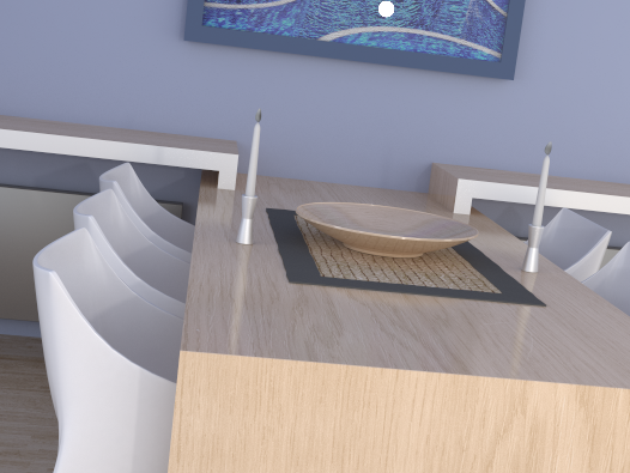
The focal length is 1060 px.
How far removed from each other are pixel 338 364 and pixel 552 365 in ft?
1.38

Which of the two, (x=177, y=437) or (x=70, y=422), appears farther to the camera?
(x=70, y=422)

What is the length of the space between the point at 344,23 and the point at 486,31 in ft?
1.78

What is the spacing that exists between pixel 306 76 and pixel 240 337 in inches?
89.7

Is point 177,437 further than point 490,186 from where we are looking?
No

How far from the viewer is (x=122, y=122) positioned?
13.1 feet

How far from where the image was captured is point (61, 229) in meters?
3.97

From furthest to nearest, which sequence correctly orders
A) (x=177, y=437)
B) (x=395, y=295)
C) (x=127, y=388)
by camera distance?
(x=395, y=295) → (x=127, y=388) → (x=177, y=437)

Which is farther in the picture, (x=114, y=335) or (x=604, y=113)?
(x=604, y=113)

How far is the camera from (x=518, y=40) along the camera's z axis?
13.1 ft

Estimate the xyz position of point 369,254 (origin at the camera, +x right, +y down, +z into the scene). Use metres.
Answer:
(0.14, 0.05, 2.77)

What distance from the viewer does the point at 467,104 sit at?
13.4 feet

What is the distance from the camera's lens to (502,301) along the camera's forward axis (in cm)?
241

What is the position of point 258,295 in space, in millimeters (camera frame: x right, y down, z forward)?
(-118, 121, 2205)

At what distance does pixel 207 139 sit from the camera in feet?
13.0

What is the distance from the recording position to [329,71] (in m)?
4.03

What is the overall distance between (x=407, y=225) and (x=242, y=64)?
1.28 meters

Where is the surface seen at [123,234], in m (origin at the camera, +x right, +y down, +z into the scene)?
(-0.52, -0.01, 2.90)

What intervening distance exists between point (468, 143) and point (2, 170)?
178 centimetres

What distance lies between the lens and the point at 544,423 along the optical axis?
185cm

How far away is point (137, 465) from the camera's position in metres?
1.96

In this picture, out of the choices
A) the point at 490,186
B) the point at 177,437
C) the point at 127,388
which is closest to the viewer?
the point at 177,437

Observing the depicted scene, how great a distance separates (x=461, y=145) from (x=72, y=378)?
2.49m
